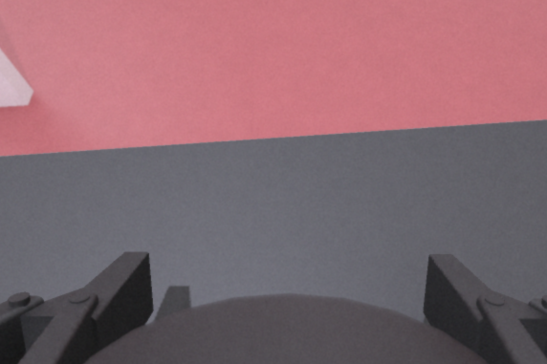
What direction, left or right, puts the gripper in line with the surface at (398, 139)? right
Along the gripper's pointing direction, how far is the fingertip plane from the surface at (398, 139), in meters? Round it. 0.07
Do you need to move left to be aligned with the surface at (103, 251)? yes
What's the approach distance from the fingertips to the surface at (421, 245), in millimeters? 31
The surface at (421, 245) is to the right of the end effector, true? yes
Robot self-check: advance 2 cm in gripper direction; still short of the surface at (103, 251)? yes
